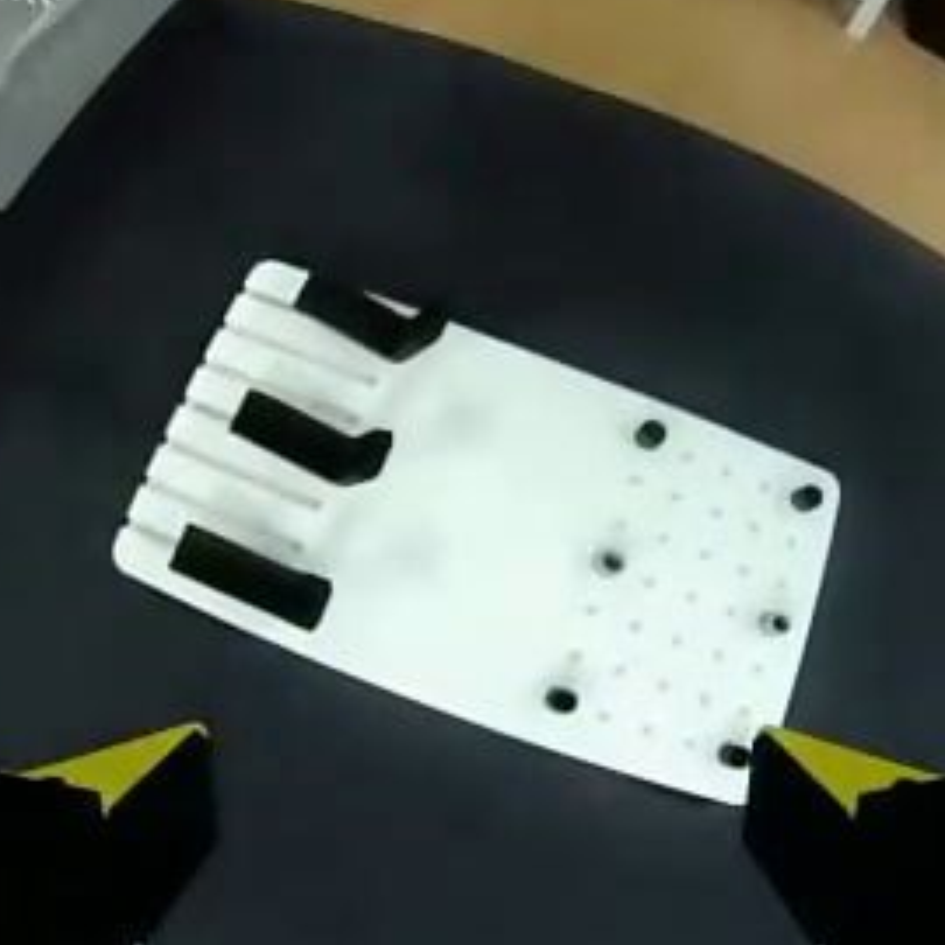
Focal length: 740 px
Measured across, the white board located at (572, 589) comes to sixteen centimetres.
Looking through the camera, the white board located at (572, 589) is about thirty-one centimetres away.
